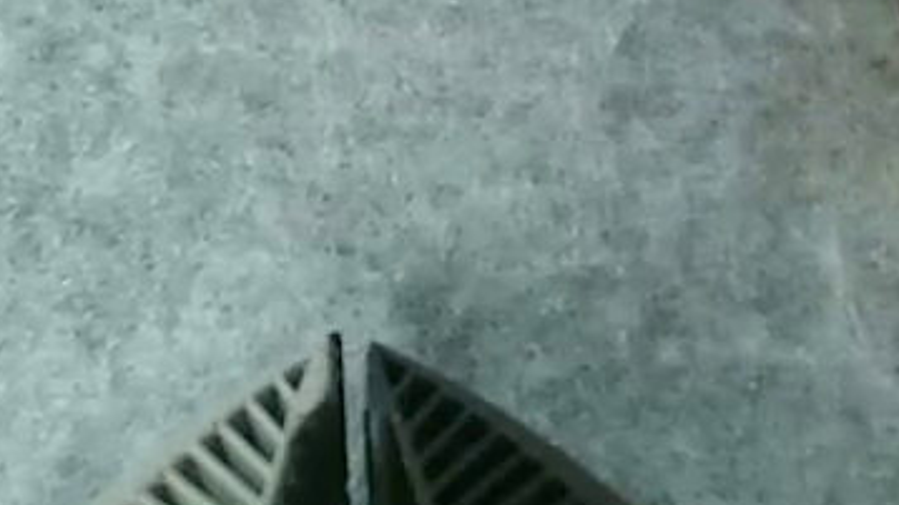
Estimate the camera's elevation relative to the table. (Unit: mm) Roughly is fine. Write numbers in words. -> One hundred fifty-four millimetres
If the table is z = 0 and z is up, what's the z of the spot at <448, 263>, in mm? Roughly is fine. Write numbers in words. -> Zero millimetres
